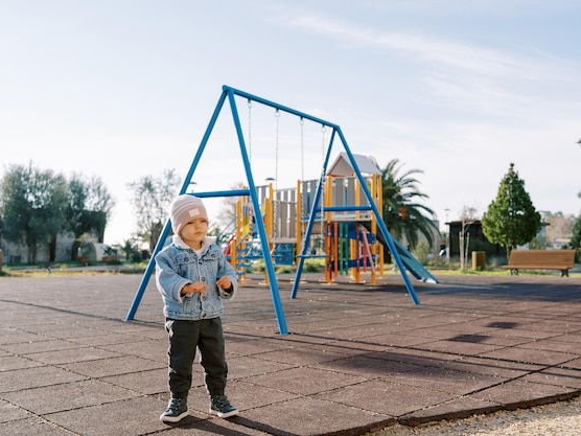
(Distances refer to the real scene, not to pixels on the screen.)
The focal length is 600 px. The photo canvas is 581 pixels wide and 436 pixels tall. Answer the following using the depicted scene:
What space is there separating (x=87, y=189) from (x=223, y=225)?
12.5m

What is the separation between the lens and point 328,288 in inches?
541

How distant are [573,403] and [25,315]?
23.1ft

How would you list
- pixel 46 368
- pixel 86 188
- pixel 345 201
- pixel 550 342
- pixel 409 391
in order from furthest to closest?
1. pixel 86 188
2. pixel 345 201
3. pixel 550 342
4. pixel 46 368
5. pixel 409 391

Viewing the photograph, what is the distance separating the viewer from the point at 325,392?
12.5 feet

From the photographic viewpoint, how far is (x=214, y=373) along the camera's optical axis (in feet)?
11.2

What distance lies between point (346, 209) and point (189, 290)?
8898mm

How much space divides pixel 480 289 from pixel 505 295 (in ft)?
5.60

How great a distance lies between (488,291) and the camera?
12.5m

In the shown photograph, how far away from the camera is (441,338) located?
239 inches

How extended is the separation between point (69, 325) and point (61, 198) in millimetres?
37039

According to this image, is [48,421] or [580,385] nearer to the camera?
[48,421]

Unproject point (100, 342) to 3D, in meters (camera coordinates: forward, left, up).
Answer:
(5.83, 1.85, -1.21)

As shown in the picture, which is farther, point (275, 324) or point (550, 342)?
point (275, 324)

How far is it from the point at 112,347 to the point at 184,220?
2.59 m

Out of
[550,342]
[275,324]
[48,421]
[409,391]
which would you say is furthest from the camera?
[275,324]

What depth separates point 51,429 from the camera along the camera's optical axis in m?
3.06

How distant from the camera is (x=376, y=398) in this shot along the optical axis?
3.66 meters

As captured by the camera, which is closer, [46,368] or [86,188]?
[46,368]

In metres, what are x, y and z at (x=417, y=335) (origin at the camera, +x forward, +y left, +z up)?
(6.32, -1.34, -1.24)

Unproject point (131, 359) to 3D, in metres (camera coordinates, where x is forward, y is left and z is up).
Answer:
(4.97, 1.32, -1.17)

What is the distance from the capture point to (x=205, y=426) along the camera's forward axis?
10.4 ft

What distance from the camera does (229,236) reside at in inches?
735
